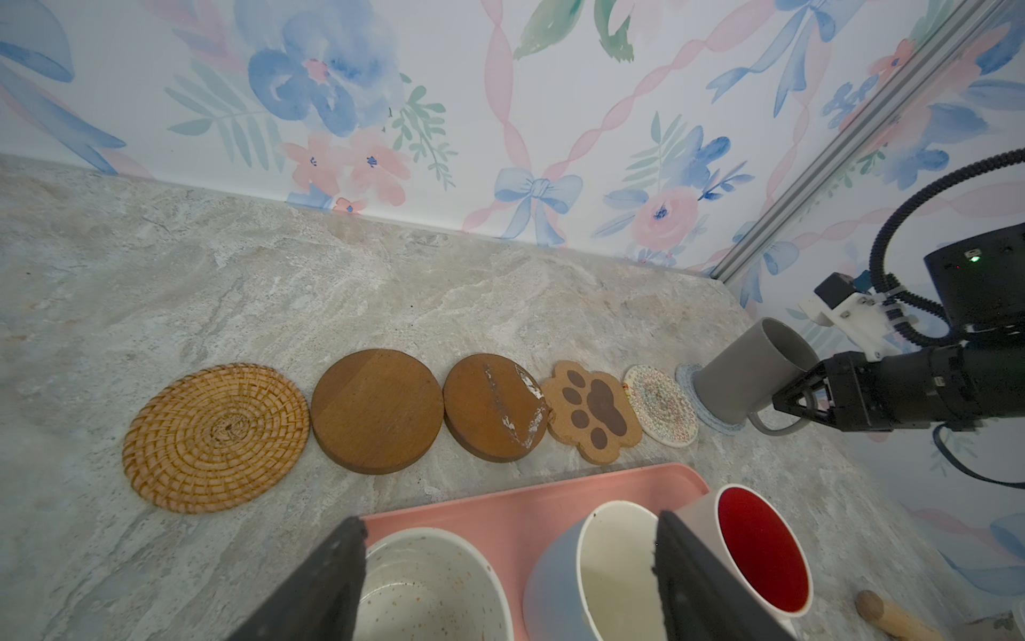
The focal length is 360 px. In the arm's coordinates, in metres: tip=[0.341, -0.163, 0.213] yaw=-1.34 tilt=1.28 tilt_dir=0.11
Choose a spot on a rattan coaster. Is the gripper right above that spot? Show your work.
Rattan coaster: pixel (215, 435)
Where the gripper would land: (395, 635)
Error right in the picture ≈ -0.147 m
Error up in the picture ≈ 0.097 m
Picture right, in the arm's axes = (cos(yaw), sin(yaw)) = (cos(-1.34), sin(-1.34)) = (0.229, -0.973)
Picture up, in the arm's axes = (-sin(yaw), cos(yaw)) = (0.973, 0.229)
Move = error right × picture right + error up × picture up = -0.147 × (0.229, -0.973) + 0.097 × (0.973, 0.229) = (0.061, 0.165) m
Goal = tip + move = (0.341, -0.163) + (0.061, 0.165) = (0.402, 0.002) m
Length of the move = √(0.061² + 0.165²) = 0.176 m
Lined up (within 0.02 m)? 0.176 ≥ 0.02, so no
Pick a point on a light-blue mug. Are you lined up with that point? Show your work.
Light-blue mug: pixel (596, 577)
Where the gripper would land: (395, 635)
Error right in the picture ≈ 0.134 m
Error up in the picture ≈ 0.033 m
Picture right, in the arm's axes = (cos(yaw), sin(yaw)) = (cos(-1.34), sin(-1.34)) = (0.229, -0.973)
Picture up, in the arm's axes = (-sin(yaw), cos(yaw)) = (0.973, 0.229)
Move = error right × picture right + error up × picture up = 0.134 × (0.229, -0.973) + 0.033 × (0.973, 0.229) = (0.063, -0.123) m
Goal = tip + move = (0.341, -0.163) + (0.063, -0.123) = (0.404, -0.286) m
Length of the move = √(0.063² + (-0.123)²) = 0.138 m
Lined up (within 0.02 m)? 0.138 ≥ 0.02, so no
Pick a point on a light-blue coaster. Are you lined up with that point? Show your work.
Light-blue coaster: pixel (718, 427)
Where the gripper would land: (395, 635)
Error right in the picture ≈ 0.354 m
Error up in the picture ≈ 0.201 m
Picture right, in the arm's axes = (cos(yaw), sin(yaw)) = (cos(-1.34), sin(-1.34)) = (0.229, -0.973)
Picture up, in the arm's axes = (-sin(yaw), cos(yaw)) = (0.973, 0.229)
Move = error right × picture right + error up × picture up = 0.354 × (0.229, -0.973) + 0.201 × (0.973, 0.229) = (0.277, -0.298) m
Goal = tip + move = (0.341, -0.163) + (0.277, -0.298) = (0.618, -0.461) m
Length of the move = √(0.277² + (-0.298)²) = 0.407 m
Lined up (within 0.02 m)? 0.407 ≥ 0.02, so no
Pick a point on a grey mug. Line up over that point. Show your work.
Grey mug: pixel (740, 376)
Where the gripper would land: (395, 635)
Error right in the picture ≈ 0.356 m
Error up in the picture ≈ 0.236 m
Picture right, in the arm's axes = (cos(yaw), sin(yaw)) = (cos(-1.34), sin(-1.34)) = (0.229, -0.973)
Picture up, in the arm's axes = (-sin(yaw), cos(yaw)) = (0.973, 0.229)
Move = error right × picture right + error up × picture up = 0.356 × (0.229, -0.973) + 0.236 × (0.973, 0.229) = (0.311, -0.292) m
Goal = tip + move = (0.341, -0.163) + (0.311, -0.292) = (0.652, -0.455) m
Length of the move = √(0.311² + (-0.292)²) = 0.427 m
Lined up before the move (within 0.02 m)? 0.427 ≥ 0.02, so no
